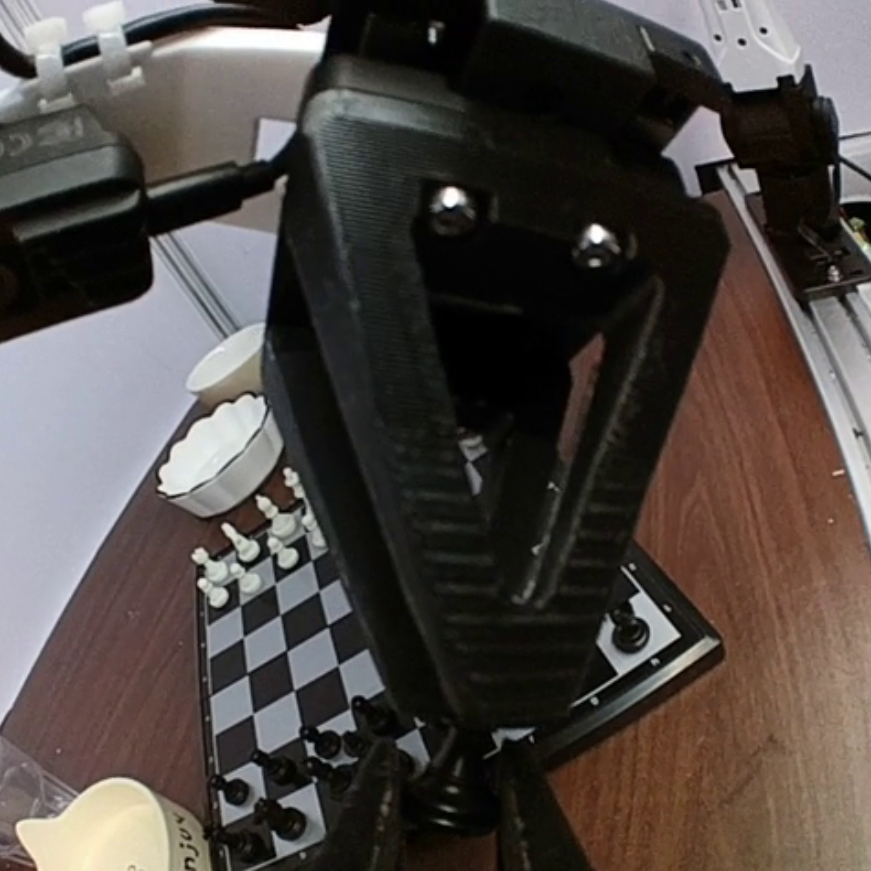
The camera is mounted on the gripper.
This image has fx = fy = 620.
### lateral delta fingertips to the white chessmen at 251,548
[A] 0.15 m to the left
[B] 0.15 m to the right
[A] 0.15 m to the left

### What is the forward (approach-axis) distance from the jaw tips to the white chessmen at 251,548?
[A] 0.31 m
[B] 0.53 m
[A] 0.31 m

